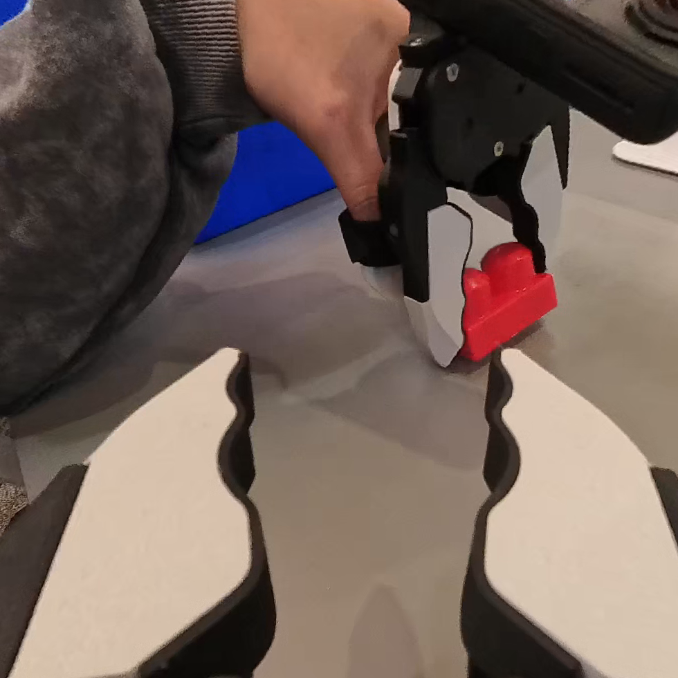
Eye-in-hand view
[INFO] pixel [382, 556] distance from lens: 0.206m
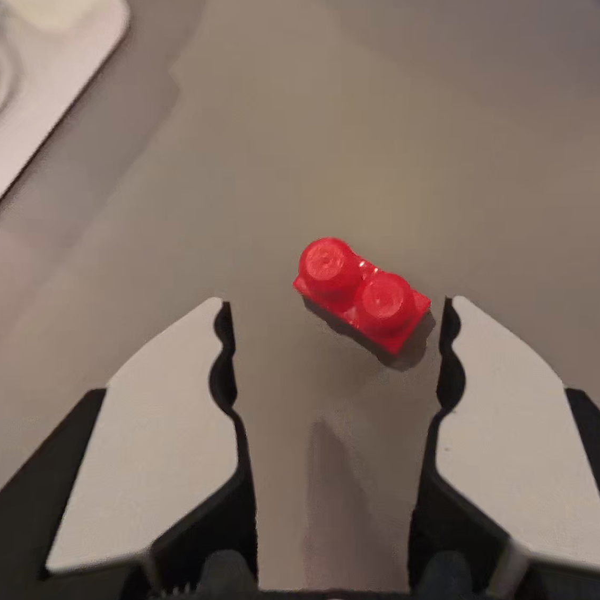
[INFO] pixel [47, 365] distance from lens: 0.267m
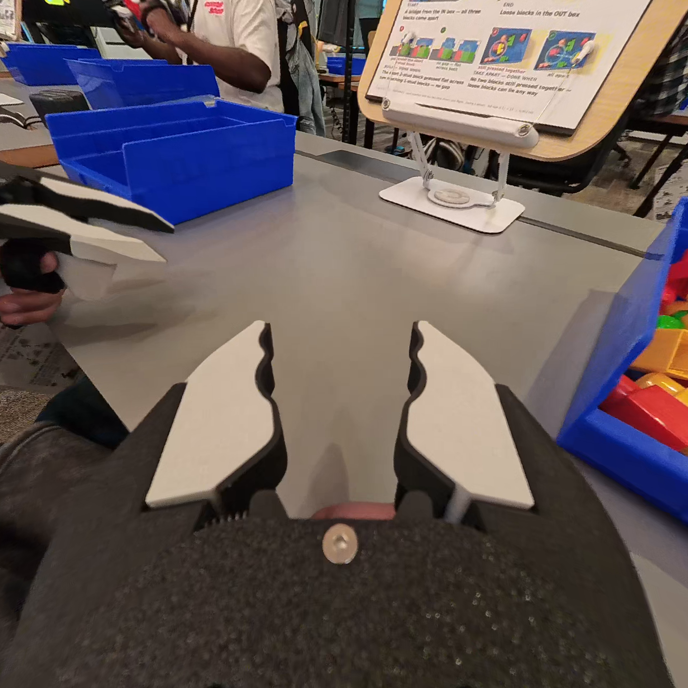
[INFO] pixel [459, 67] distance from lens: 0.368m
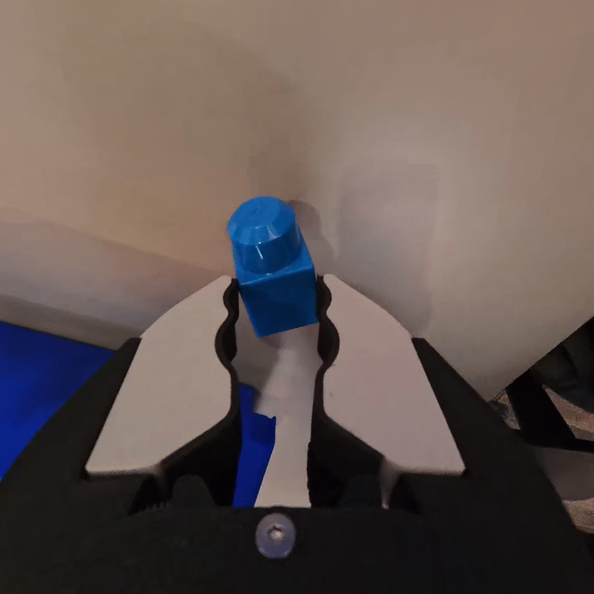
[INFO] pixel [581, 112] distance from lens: 0.154m
